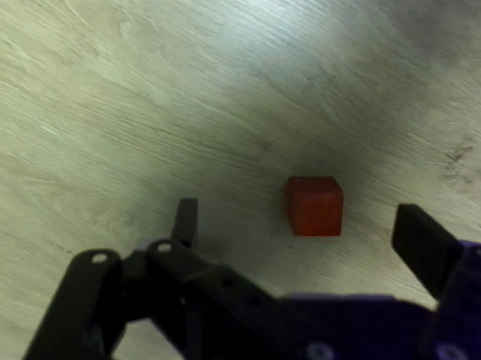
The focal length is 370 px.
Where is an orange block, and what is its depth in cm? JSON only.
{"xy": [316, 212], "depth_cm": 28.9}
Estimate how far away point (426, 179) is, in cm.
31.7
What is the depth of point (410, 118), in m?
0.303
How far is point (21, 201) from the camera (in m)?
0.353
